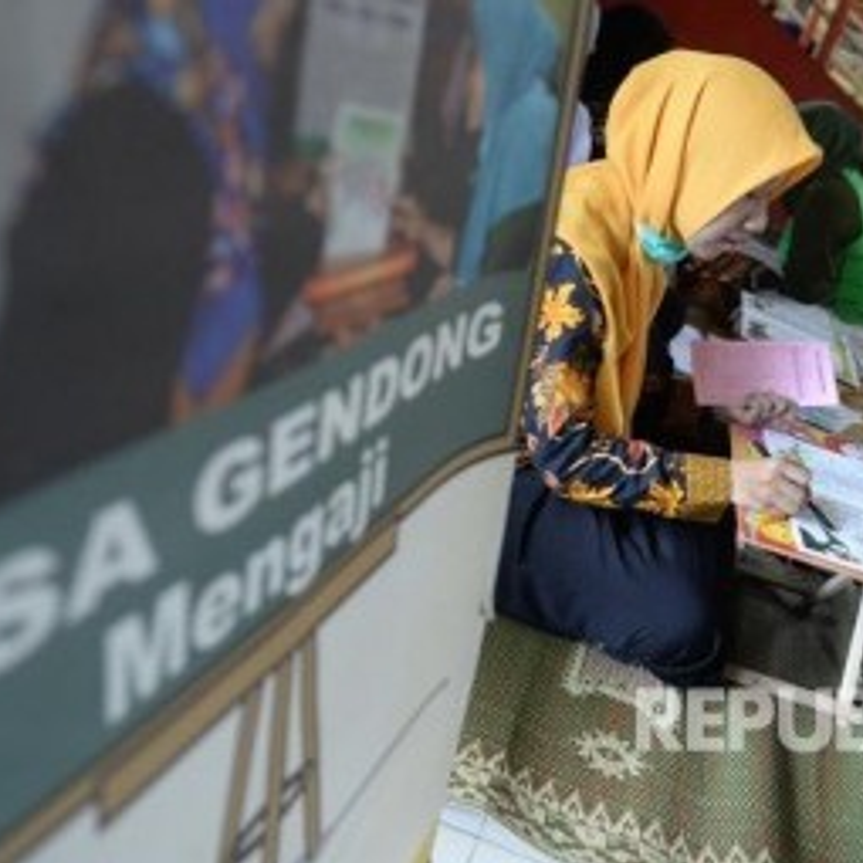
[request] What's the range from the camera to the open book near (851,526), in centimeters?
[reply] Looks like 157.7 cm.
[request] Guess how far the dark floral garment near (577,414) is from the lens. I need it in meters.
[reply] Around 1.548 m.
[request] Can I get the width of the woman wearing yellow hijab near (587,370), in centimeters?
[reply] Around 39.1 cm, I'd say.
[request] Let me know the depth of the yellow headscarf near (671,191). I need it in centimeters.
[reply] That's 158.1 cm.
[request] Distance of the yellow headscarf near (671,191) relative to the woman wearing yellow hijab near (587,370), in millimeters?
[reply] Approximately 265 mm.
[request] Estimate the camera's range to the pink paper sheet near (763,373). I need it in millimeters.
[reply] That's 1895 mm.
